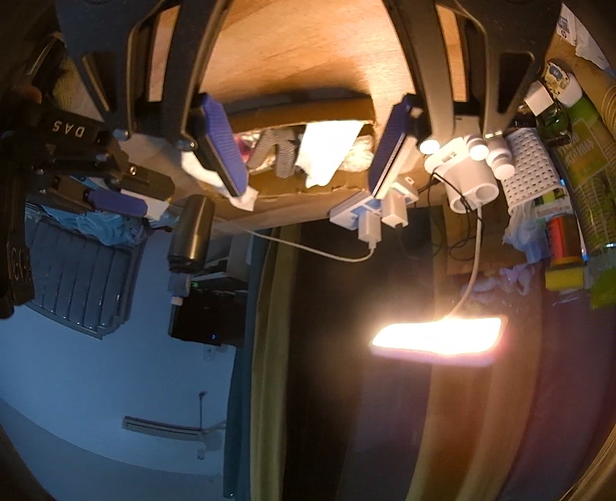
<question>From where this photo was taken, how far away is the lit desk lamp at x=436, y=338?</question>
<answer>171 mm</answer>
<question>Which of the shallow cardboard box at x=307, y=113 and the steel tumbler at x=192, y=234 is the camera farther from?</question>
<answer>the steel tumbler</answer>
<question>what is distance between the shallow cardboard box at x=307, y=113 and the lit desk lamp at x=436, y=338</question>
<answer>265 mm</answer>
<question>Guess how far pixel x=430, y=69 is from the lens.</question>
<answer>44 mm</answer>
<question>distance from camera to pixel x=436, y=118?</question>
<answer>61 mm</answer>
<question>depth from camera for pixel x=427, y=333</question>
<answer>188 mm</answer>
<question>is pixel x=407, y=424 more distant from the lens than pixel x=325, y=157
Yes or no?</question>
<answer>yes</answer>
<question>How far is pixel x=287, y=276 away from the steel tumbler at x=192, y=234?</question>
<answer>607 mm</answer>
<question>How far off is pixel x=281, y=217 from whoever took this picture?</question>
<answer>568 mm</answer>
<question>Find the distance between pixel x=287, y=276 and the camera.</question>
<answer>1017 mm</answer>
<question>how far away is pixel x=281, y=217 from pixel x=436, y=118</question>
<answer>521 mm</answer>
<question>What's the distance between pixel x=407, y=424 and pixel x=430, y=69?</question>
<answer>960 mm</answer>
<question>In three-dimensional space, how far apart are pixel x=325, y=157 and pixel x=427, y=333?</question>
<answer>227 mm</answer>
